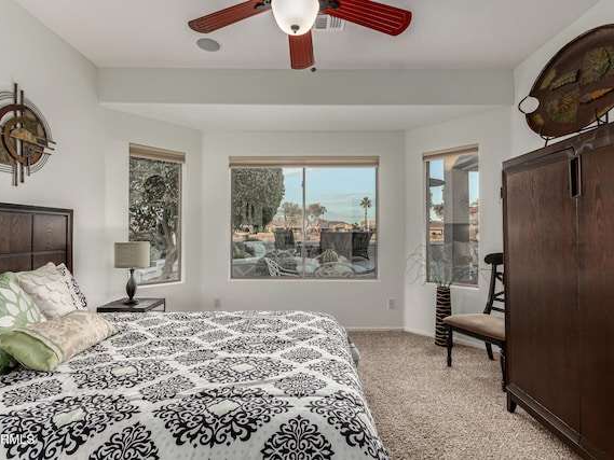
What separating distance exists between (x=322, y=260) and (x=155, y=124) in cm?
249

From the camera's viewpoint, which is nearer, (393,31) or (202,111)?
(393,31)

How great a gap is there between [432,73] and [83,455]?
3700 millimetres

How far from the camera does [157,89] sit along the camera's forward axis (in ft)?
10.9

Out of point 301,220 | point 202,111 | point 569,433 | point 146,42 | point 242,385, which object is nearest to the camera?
point 242,385

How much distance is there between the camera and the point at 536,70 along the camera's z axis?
120 inches

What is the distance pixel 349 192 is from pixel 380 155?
1.90 ft

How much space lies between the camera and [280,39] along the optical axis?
2.83 meters

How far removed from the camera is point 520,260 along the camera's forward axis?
223 cm

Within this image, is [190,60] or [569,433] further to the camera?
[190,60]

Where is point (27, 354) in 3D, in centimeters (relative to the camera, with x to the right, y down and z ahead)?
(-115, 51, 141)

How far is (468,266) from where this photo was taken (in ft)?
12.4

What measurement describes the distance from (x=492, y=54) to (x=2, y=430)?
3.93 meters

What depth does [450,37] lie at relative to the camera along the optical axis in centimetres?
279

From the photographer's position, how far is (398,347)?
360 centimetres

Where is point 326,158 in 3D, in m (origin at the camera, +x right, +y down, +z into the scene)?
(0.24, -0.87, 4.23)

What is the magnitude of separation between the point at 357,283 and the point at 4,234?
332 centimetres

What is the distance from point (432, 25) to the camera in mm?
2624

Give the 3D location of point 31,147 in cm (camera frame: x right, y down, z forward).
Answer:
(-197, -60, 245)

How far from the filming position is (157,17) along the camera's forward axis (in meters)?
2.54

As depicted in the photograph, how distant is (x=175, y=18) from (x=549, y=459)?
3.69 metres

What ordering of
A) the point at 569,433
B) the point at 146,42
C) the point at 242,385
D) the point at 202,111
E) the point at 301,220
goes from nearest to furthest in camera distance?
the point at 242,385
the point at 569,433
the point at 146,42
the point at 202,111
the point at 301,220

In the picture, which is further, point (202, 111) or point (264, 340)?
point (202, 111)
